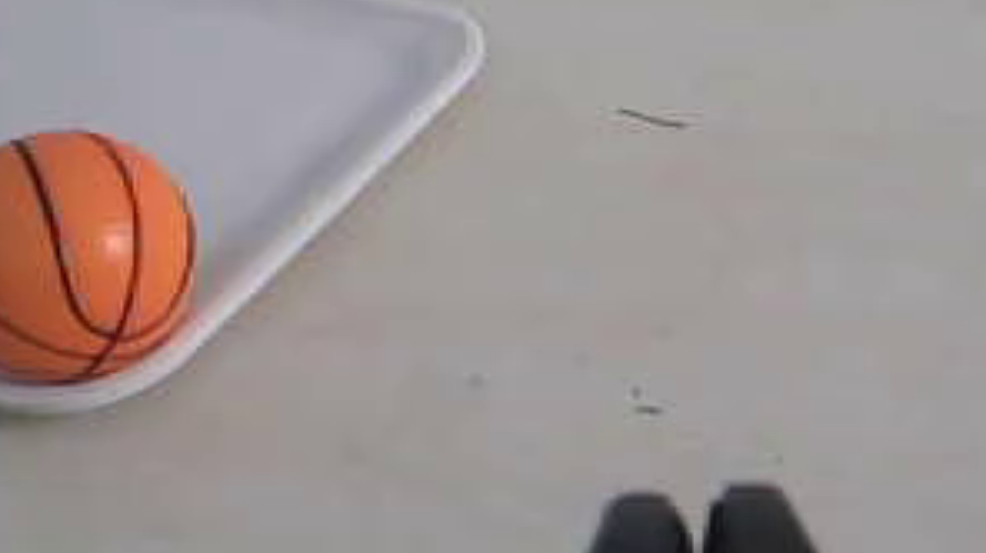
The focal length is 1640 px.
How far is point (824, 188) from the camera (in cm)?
45.7
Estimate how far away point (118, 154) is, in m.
0.385
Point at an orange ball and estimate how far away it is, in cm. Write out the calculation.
Pixel: (58, 258)
Edge pixels: (61, 134), (61, 384)
Size in pixels = 384 - 134 = 250 px
Real size ≈ 5.8 cm
Distance = focal length * real size / size in pixels = 1640 * 5.8 / 250 = 38.0 cm
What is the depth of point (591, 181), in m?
0.464
